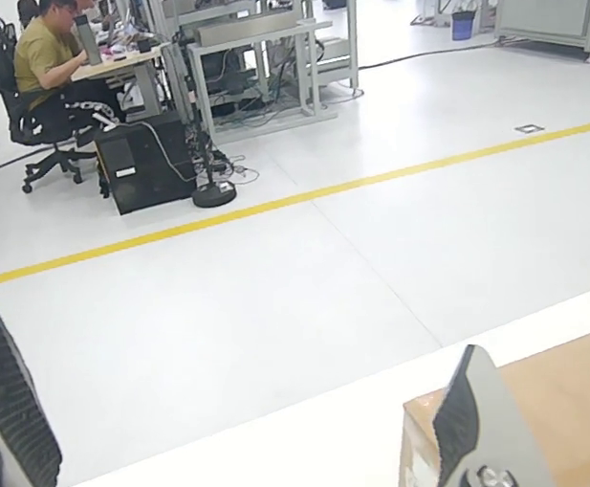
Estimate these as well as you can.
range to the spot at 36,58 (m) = 2.8
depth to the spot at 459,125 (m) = 3.1
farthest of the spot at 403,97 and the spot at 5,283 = spot at 403,97
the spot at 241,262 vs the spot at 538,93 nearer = spot at 241,262
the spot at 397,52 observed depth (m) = 5.2
